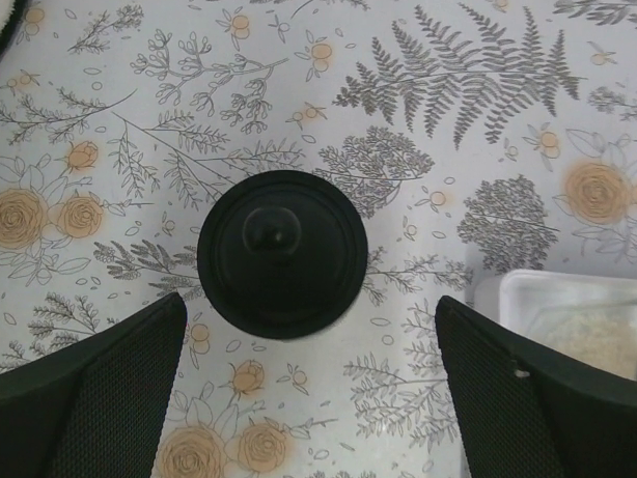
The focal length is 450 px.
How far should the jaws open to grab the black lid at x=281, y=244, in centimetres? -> ~6.0 cm
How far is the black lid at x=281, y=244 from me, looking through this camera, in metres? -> ~0.123 m
